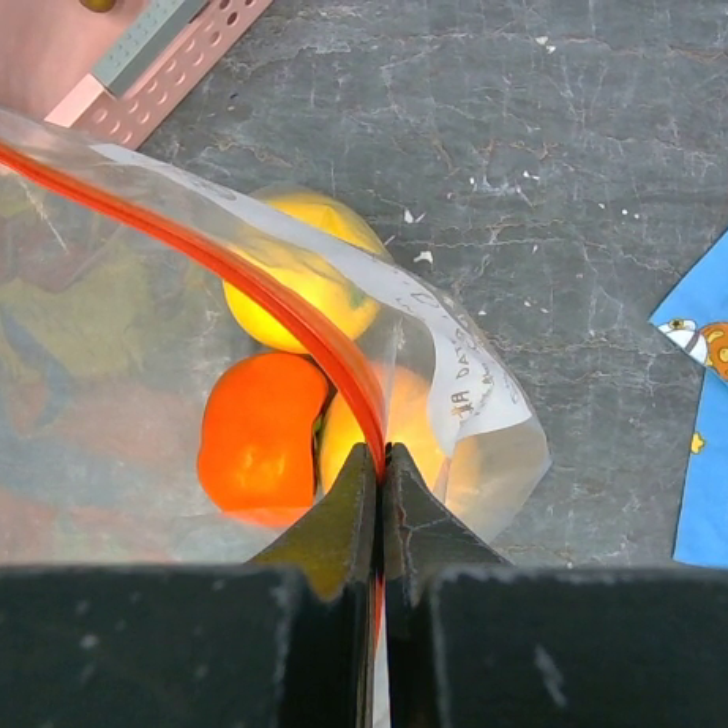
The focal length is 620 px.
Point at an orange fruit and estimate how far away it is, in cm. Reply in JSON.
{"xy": [264, 406], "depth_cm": 29.0}
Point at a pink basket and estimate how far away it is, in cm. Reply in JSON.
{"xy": [26, 56], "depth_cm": 35.9}
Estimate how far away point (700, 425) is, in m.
0.353
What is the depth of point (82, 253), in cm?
36.1
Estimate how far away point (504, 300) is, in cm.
35.6
